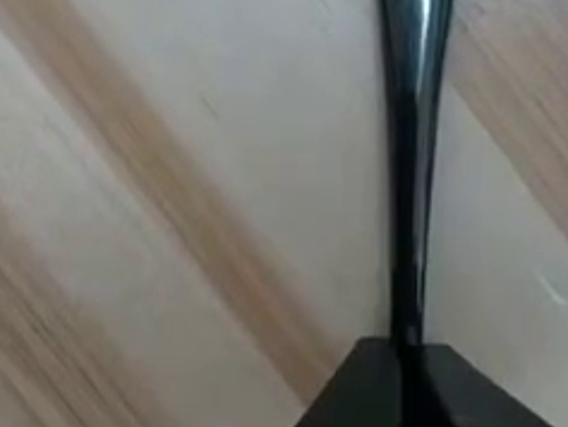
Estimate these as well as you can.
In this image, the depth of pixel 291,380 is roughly 10 cm.
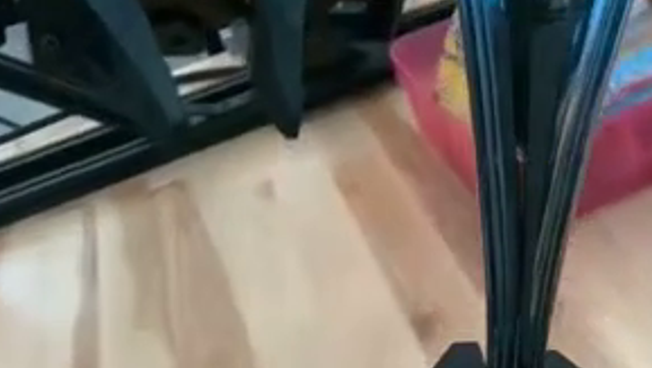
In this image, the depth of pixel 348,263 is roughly 47 cm.
